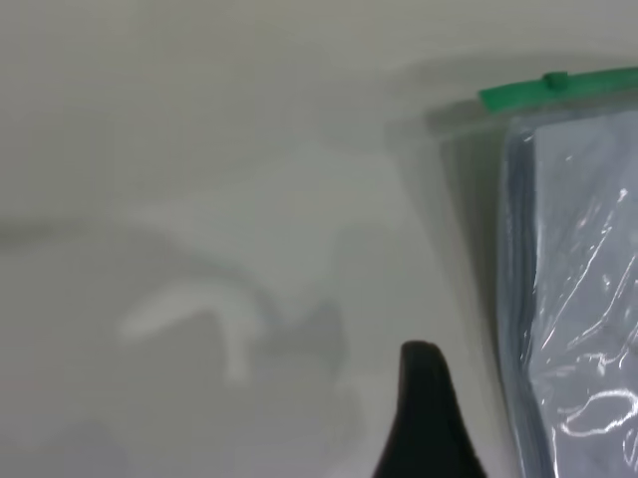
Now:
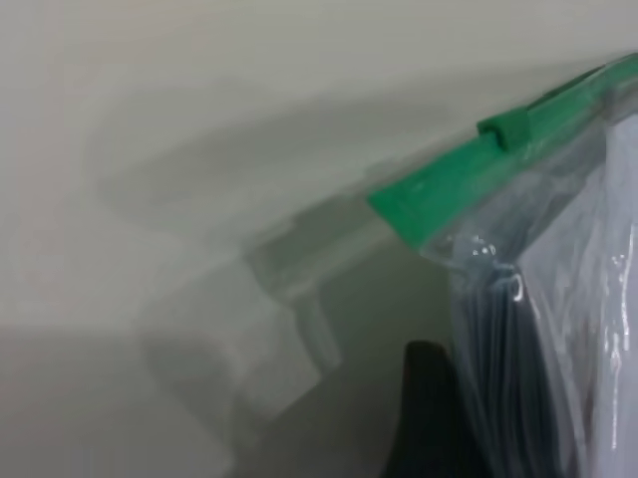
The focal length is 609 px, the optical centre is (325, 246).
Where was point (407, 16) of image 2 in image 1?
[531, 23]
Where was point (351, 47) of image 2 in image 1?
[496, 36]
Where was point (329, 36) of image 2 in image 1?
[486, 29]
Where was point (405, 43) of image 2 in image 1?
[526, 37]
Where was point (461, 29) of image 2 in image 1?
[562, 34]
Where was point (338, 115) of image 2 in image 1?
[481, 68]
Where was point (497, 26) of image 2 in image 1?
[587, 35]
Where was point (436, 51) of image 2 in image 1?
[543, 44]
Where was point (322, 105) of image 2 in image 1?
[474, 62]
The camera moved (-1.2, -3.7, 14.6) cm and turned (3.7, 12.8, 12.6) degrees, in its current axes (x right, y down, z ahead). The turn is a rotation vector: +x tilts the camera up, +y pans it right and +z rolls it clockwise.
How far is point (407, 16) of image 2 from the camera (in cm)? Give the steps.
Match in image 1: (531, 23)
Lens distortion: small
Corrected for the turn = (531, 23) rotated by (-3.7, -12.8, -12.6) degrees = (341, 52)
Parallax in x = 341 - 407 = -66 px
Pixels from centre = 341 - 325 = 16 px
Depth = (focal length * move right - pixels from centre * move ahead) / parallax = (609 * (-1.2) - 16 * 14.6) / (-66) = (-730.8 - 233.6) / (-66) = -964.4 / (-66) = 14.6 cm
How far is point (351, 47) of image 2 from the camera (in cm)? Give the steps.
Match in image 1: (496, 36)
Lens distortion: small
Corrected for the turn = (496, 36) rotated by (-3.7, -12.8, -12.6) degrees = (312, 68)
Parallax in x = 312 - 351 = -39 px
Pixels from centre = 312 - 325 = -13 px
Depth = (focal length * move right - pixels from centre * move ahead) / parallax = (609 * (-1.2) - (-13) * 14.6) / (-39) = (-730.8 - (-189.8)) / (-39) = -541 / (-39) = 13.9 cm
